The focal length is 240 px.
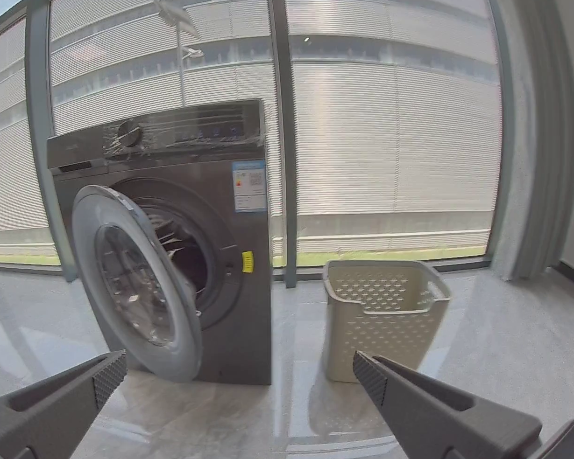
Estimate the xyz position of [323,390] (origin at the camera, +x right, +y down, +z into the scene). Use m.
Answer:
(0.140, 0.525, 0.719)

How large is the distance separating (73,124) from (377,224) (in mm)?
1939

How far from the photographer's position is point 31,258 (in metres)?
1.293

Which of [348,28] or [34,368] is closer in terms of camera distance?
[34,368]

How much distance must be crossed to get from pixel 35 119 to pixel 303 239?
1.779m

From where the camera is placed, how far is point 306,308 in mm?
1160

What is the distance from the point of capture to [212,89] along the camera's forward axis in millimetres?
1098

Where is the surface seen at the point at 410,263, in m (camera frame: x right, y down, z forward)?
(0.448, 0.120, 0.851)

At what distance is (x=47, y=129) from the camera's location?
3.189ft

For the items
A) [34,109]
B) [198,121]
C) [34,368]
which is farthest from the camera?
[34,109]

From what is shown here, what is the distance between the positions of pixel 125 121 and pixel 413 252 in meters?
1.632

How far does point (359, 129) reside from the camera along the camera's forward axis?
1.202m

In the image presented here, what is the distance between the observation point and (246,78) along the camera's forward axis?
3.615 ft

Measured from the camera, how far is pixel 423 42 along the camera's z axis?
42.02 inches

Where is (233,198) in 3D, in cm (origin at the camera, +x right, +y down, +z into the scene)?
(-11.2, -6.6, 50.7)

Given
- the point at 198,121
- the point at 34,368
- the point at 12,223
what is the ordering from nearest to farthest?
1. the point at 198,121
2. the point at 34,368
3. the point at 12,223

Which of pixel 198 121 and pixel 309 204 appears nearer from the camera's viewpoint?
pixel 198 121

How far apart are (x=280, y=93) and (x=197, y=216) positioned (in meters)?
0.783

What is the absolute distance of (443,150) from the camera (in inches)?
50.62

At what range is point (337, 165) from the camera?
125.8 centimetres

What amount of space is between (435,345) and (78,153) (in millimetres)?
1371

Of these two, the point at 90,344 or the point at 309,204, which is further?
the point at 309,204

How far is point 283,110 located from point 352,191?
1.838ft
